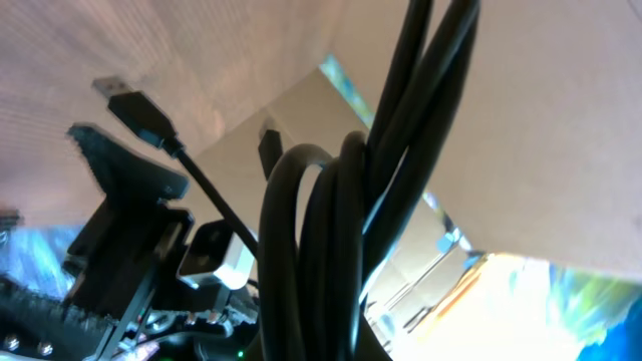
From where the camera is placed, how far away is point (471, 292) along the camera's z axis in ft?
3.428

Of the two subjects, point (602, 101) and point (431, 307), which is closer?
point (602, 101)

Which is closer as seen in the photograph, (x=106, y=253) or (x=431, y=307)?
(x=106, y=253)

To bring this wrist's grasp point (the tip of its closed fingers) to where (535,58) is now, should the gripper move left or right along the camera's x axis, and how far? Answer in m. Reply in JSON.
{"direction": "right", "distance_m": 0.299}

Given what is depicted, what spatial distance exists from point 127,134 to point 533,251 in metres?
0.908

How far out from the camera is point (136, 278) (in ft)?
0.669

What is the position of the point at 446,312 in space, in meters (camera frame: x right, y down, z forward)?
(0.402, 0.423, 1.043)

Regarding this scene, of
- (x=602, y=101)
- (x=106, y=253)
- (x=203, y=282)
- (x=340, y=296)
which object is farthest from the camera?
(x=602, y=101)

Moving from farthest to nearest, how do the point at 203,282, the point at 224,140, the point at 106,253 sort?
1. the point at 224,140
2. the point at 106,253
3. the point at 203,282

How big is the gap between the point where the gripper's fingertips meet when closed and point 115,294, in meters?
0.164

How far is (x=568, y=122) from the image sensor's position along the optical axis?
47.5 cm

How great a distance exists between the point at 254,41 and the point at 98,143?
0.442 m

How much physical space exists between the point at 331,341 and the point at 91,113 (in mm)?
508

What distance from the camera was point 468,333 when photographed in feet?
3.420

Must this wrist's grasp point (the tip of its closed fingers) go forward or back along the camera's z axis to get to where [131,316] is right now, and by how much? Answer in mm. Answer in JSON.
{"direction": "forward", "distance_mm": 101}

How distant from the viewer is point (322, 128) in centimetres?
103.1

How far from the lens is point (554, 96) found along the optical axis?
0.466 m

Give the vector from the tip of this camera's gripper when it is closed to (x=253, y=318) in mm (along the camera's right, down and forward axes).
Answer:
(-51, 71, 152)

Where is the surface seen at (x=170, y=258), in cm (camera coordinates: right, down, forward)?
(-10.8, 5.5, 23.1)

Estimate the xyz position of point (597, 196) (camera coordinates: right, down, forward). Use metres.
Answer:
(0.440, 0.024, 0.515)

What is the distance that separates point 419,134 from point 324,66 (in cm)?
102.7

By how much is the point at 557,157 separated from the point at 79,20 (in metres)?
0.668

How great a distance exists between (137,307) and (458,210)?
0.934 m

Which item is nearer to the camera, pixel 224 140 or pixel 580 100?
pixel 580 100

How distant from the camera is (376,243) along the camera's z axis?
8.0 centimetres

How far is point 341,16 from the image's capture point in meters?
0.768

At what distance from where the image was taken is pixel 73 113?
1.370 ft
